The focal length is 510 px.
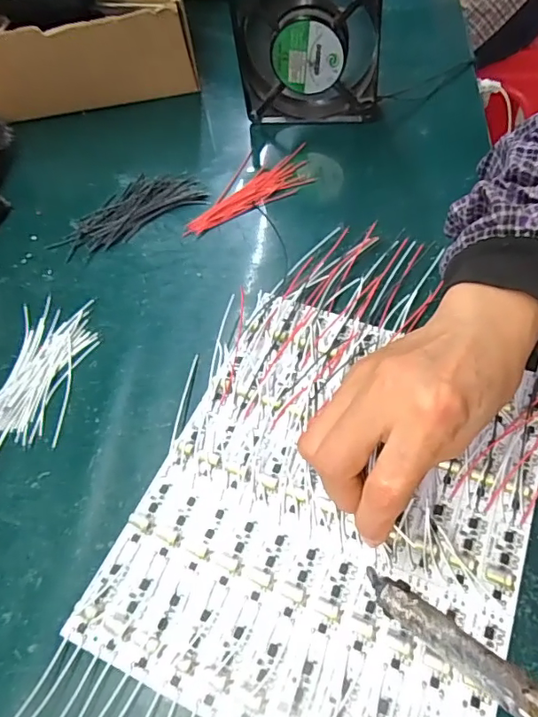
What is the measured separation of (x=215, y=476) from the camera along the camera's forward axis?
0.29 m

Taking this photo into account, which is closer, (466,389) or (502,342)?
(466,389)

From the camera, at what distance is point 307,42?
410 mm

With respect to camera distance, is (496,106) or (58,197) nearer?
(58,197)

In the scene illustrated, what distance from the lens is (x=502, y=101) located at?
1.877ft

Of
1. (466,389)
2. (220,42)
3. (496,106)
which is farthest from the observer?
(220,42)

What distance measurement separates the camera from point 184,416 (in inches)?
12.57

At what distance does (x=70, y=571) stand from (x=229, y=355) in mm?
149

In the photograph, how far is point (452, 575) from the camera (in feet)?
0.81

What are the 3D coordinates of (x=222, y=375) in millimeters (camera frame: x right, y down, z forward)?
(-28, 10, 326)

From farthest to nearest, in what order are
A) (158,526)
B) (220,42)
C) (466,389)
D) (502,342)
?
(220,42) → (158,526) → (502,342) → (466,389)

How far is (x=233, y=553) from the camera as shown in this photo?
0.27m

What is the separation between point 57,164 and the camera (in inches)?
18.88

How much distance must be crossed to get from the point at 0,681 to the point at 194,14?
2.353 ft

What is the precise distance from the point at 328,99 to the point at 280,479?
36.8cm

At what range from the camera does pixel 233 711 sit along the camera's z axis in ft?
0.75

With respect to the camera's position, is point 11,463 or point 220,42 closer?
point 11,463

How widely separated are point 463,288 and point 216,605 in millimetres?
208

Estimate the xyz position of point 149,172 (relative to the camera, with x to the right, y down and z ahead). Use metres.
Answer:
(-0.104, -0.165, 0.452)

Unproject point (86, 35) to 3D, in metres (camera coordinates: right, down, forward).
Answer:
(-0.162, -0.290, 0.459)

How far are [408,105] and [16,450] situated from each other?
0.43 meters

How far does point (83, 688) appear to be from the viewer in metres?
0.24

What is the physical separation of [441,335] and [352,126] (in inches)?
11.88
